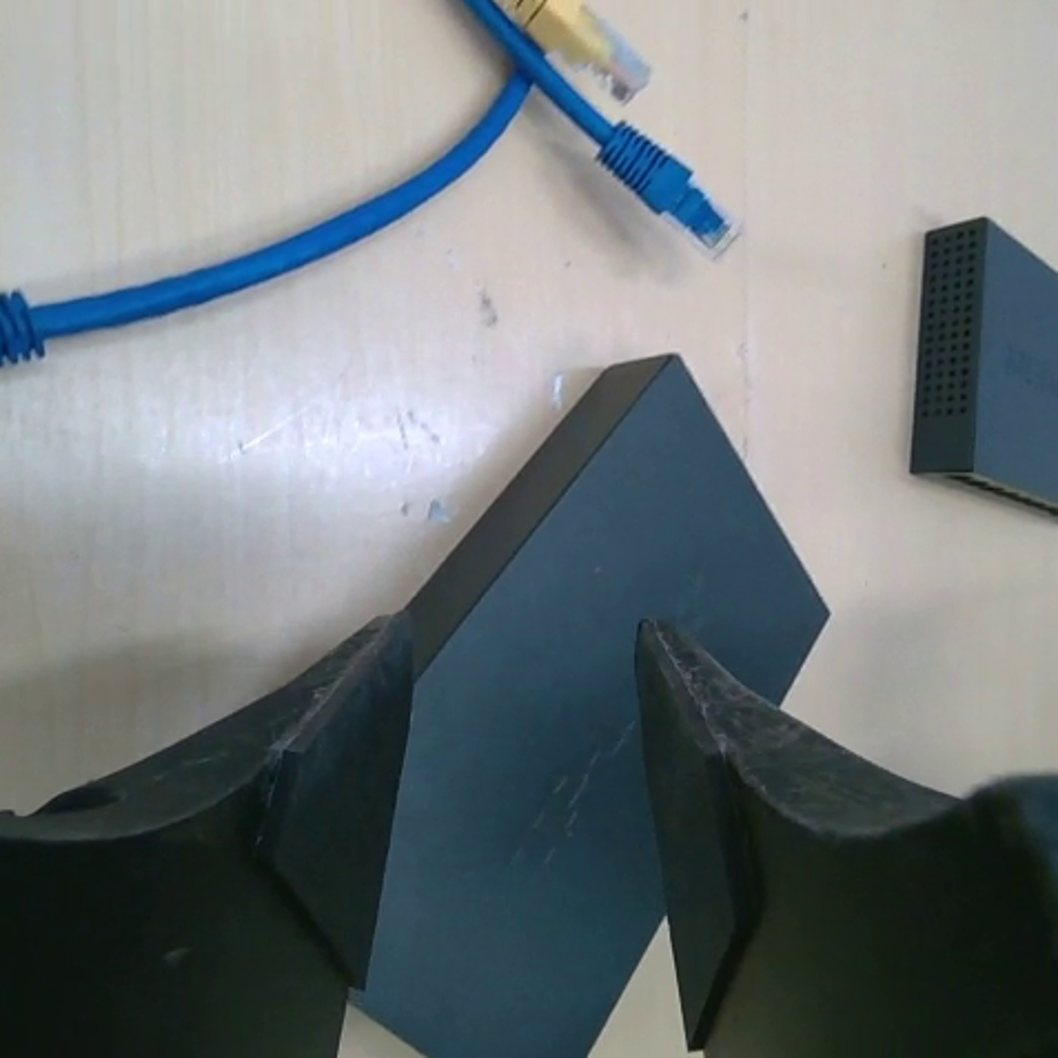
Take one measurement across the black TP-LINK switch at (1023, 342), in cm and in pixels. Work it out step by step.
Physical size: about 9.9 cm
Edge pixels: (1014, 499), (1029, 251)
Size in the image = sqrt((1029 - 1014)^2 + (499 - 251)^2) = 248 px
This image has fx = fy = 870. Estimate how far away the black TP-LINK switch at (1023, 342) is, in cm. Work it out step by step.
Depth = focal length * physical size / size in the image = 870 * 9.9 / 248 = 34.7 cm
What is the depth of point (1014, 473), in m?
0.339
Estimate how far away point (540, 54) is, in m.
0.203
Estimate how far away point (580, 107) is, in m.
0.208
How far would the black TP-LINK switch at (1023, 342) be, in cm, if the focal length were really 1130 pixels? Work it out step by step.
Depth = focal length * physical size / size in the image = 1130 * 9.9 / 248 = 45.1 cm
